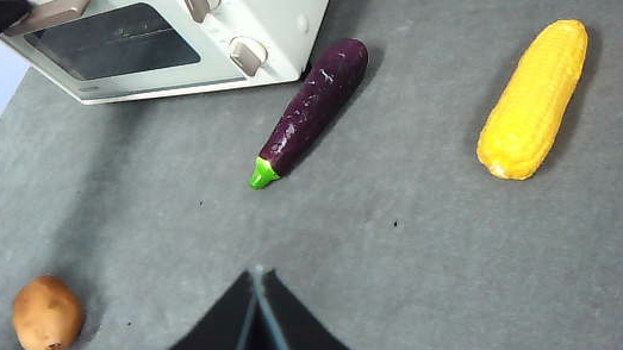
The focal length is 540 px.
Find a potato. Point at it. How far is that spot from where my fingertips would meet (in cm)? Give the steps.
Where the fingertips would meet: at (262, 282), depth ≈ 13.4 cm
Potato: at (48, 314), depth ≈ 51.6 cm
Ahead = object depth - fingertip depth = 51.6 - 13.4 = 38.2 cm
Right of the fingertips ≈ -20.5 cm
Down from the fingertips ≈ 10.4 cm
Straight-line distance = √(ahead² + right² + down²) = √(38.2² + (-20.5)² + 10.4²) = 44.6 cm
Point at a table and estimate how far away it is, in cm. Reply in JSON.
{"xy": [372, 254], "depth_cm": 41.7}
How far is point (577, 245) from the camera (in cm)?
34.2
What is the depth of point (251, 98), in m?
0.591
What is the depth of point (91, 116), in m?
0.770
